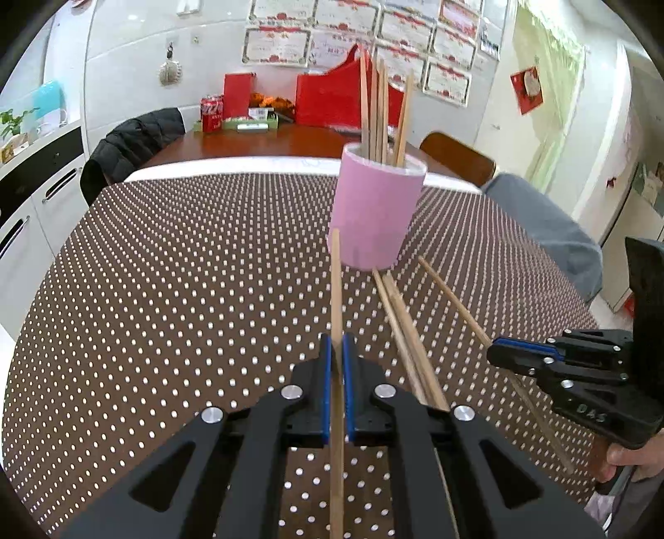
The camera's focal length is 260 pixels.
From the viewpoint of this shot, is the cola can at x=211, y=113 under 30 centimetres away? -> no
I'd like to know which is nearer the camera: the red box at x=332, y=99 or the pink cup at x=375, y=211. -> the pink cup
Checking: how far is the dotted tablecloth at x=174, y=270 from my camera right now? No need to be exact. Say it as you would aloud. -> twenty-one centimetres
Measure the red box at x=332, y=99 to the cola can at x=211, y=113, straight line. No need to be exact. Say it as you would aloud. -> forty-three centimetres
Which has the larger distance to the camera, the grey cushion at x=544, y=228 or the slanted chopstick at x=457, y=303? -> the grey cushion
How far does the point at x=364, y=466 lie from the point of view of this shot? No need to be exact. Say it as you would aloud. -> thirteen centimetres
